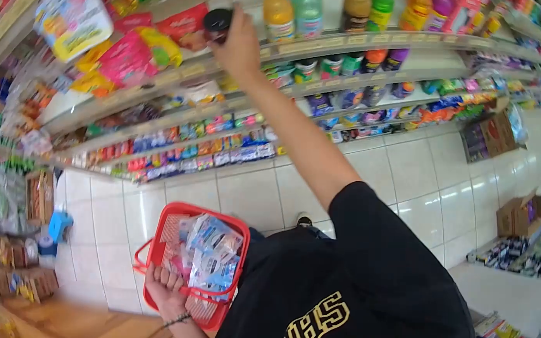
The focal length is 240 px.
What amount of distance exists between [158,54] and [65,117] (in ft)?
1.61

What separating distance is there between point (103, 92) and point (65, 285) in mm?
2696

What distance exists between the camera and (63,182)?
6.265ft

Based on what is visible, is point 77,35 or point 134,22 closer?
point 77,35

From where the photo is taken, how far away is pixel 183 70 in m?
0.50

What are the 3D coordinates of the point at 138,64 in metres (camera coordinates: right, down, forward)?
(-0.289, -0.237, 0.437)

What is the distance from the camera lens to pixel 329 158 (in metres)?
0.38

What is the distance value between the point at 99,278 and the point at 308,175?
2.34 m

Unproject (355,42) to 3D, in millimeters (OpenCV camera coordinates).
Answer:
(218, -302, 496)

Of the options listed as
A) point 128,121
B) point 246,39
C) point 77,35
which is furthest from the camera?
point 128,121

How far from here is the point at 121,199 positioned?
5.820 feet

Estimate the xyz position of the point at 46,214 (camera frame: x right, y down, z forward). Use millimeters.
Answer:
(-2465, 540, 1727)

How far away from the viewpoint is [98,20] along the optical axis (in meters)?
0.17

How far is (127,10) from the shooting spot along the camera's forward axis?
75.6cm

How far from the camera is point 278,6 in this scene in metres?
0.39

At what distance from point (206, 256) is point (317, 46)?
0.67m

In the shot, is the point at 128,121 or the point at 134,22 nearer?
the point at 134,22

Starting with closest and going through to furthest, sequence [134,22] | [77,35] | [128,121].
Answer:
[77,35], [134,22], [128,121]

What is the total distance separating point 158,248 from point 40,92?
0.74m

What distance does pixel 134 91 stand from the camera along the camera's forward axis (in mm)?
522

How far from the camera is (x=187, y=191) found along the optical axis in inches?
66.95

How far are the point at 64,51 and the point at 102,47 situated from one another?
1.160ft

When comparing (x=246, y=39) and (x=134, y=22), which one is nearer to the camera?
(x=246, y=39)
